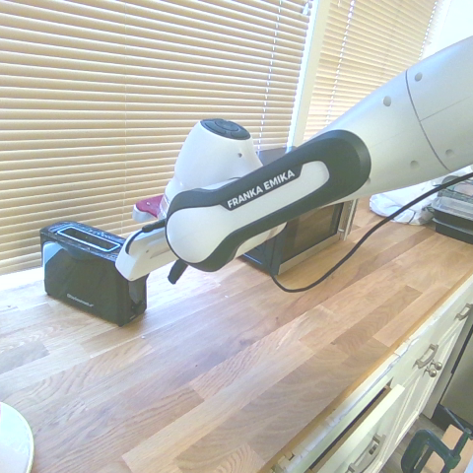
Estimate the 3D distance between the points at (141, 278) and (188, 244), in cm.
22.3
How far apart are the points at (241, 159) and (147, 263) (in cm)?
21.8
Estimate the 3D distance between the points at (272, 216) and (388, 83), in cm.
16.8
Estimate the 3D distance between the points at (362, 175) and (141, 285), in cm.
42.8
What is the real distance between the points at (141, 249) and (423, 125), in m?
0.39
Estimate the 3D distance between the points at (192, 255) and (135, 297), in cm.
27.7
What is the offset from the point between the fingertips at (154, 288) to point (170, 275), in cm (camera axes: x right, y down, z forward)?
2.4, -2.1, 2.6
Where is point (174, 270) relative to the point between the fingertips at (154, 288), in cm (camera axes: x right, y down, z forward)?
3.4, -3.1, 1.6
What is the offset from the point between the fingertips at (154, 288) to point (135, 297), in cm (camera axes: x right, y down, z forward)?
-1.8, 0.9, -4.8
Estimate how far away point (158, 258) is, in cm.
60.2
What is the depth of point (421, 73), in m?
0.35
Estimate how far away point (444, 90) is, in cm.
32.7
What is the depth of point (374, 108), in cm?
36.2
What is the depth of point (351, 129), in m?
0.36
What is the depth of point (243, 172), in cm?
51.1
